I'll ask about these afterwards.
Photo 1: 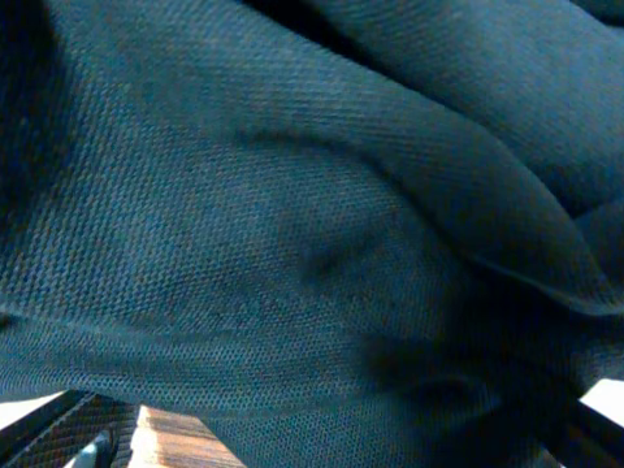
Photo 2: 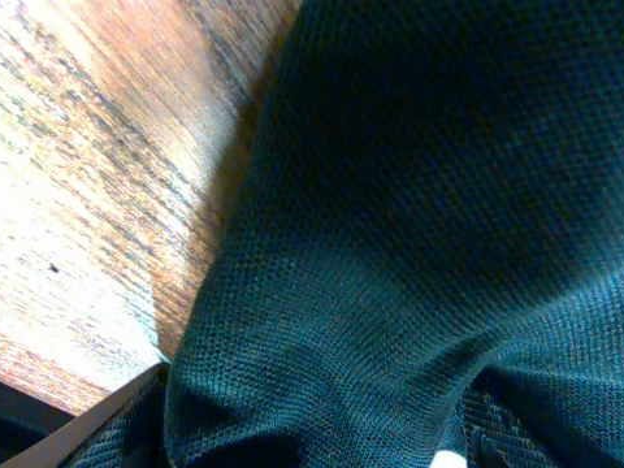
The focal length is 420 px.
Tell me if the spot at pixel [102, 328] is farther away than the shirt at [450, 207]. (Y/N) Y.
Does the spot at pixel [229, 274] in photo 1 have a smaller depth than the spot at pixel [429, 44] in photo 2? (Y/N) N.
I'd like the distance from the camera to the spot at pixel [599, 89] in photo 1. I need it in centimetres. 7.1
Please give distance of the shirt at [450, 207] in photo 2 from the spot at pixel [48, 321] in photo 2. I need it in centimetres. 8.2
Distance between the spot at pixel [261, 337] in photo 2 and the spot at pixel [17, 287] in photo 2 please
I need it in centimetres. 5.0
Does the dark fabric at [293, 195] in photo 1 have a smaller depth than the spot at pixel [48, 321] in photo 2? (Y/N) Y.
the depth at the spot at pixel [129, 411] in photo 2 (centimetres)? 7.5
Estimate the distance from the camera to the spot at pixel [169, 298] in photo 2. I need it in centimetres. 8.1
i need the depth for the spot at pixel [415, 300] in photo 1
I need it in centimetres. 7.8
